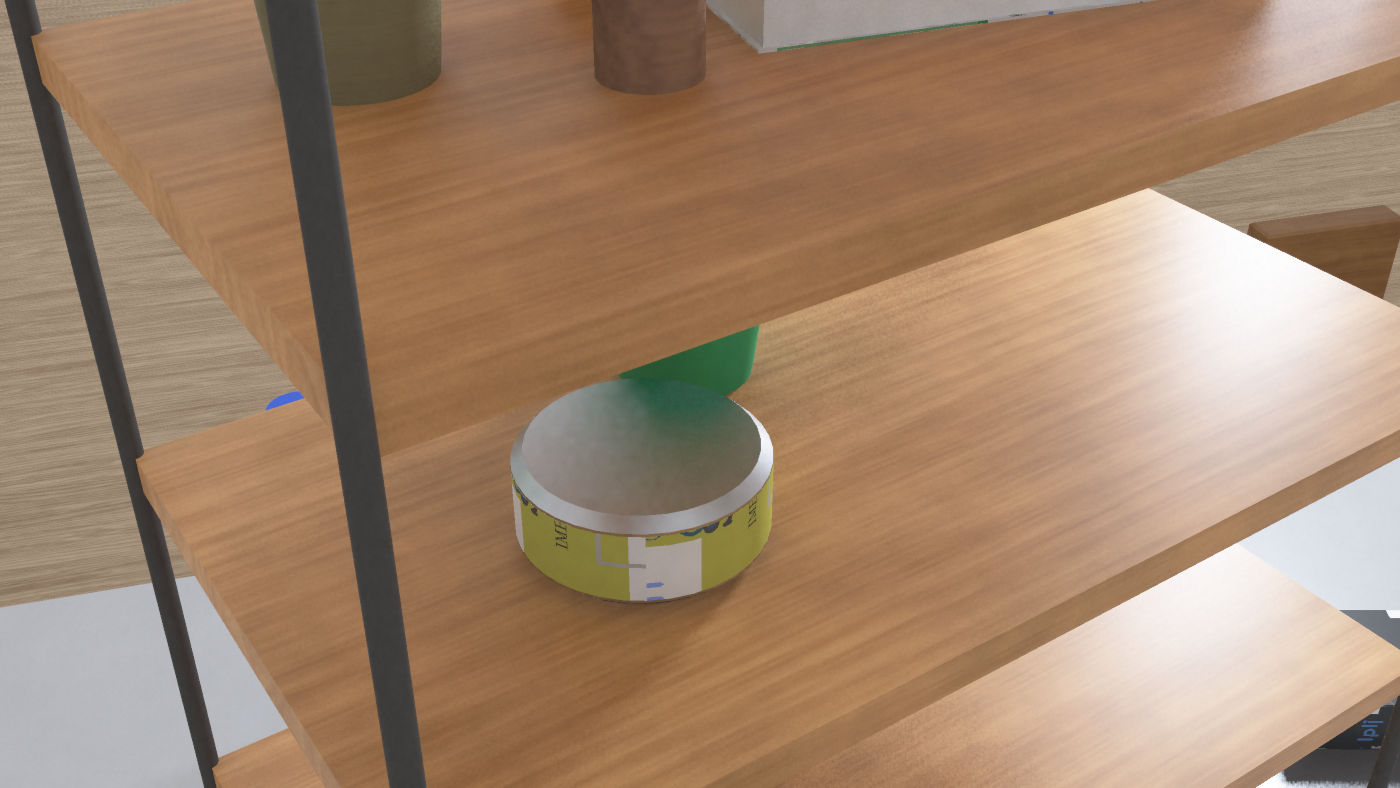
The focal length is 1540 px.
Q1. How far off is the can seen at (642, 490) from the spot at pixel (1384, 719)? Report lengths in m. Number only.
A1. 0.578

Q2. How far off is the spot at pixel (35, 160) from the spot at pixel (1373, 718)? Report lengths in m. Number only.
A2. 3.164

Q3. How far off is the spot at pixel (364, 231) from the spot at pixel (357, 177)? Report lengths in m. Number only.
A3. 0.030

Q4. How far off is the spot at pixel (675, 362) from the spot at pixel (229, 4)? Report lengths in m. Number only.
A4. 0.196

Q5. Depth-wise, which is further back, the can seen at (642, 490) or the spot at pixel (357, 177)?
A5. can seen at (642, 490)

